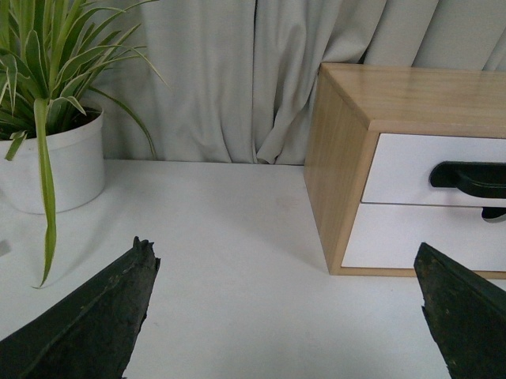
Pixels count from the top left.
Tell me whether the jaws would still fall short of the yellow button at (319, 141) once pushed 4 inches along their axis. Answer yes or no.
no yellow button visible
How much distance separates the camera from the drawer at (406, 165)?
12.4 inches
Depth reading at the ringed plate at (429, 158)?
no ringed plate in view
